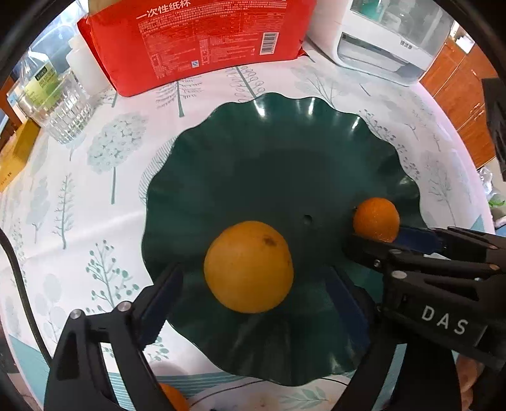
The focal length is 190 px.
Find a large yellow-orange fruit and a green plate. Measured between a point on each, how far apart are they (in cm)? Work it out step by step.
Large yellow-orange fruit: at (248, 268), depth ≈ 9.2 cm
Green plate: at (294, 166), depth ≈ 15.9 cm
Gap across the image ≈ 7.7 cm
Depth gap = 15.9 − 9.2 = 6.7 cm
Straight-line distance = √(gap across the image² + depth gap²) = √(7.7² + 6.7²) = 10.2 cm
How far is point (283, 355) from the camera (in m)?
0.109
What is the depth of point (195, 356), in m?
0.118
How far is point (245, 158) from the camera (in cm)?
15.7
